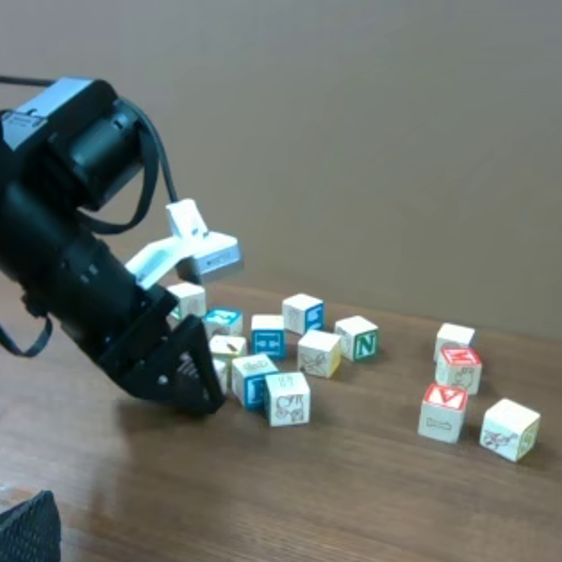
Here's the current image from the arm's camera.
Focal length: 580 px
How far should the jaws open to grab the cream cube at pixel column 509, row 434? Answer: 40 millimetres or so.
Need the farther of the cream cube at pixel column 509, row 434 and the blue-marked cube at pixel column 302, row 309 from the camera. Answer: Farther: the blue-marked cube
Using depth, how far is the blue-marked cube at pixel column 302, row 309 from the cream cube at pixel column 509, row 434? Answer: It's about 241 millimetres.
